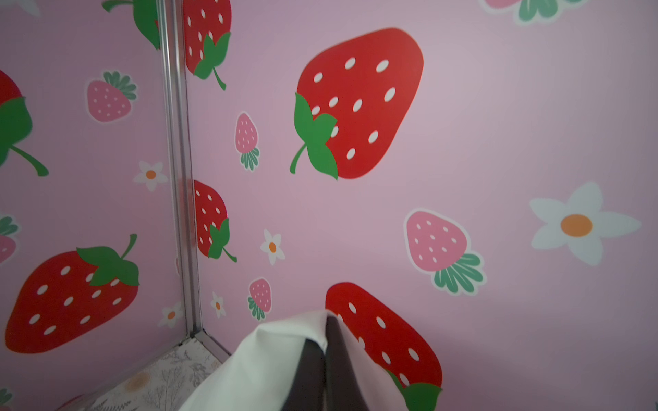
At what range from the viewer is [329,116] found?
0.320 metres

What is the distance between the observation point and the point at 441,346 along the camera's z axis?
0.274 metres

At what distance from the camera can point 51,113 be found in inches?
14.85

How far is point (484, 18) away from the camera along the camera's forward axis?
0.212 m

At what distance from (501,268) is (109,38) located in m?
0.688

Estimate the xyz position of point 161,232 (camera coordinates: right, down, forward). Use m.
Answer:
(-0.382, 0.069, 0.537)

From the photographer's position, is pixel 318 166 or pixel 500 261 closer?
pixel 500 261

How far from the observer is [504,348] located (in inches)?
9.33

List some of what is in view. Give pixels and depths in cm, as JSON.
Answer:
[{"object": "back wall", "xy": [499, 142], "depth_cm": 21.8}]

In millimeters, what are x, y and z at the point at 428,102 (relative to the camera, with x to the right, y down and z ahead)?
(112, -99, 248)

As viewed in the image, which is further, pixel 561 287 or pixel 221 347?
pixel 221 347

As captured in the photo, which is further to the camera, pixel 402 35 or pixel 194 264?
pixel 194 264

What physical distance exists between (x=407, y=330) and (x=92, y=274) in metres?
0.581

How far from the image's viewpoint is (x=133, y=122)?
0.464m

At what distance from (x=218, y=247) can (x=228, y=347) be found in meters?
0.239

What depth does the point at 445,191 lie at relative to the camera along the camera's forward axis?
25.1cm

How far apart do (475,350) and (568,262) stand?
0.126 meters

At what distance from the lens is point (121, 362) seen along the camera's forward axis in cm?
51.2
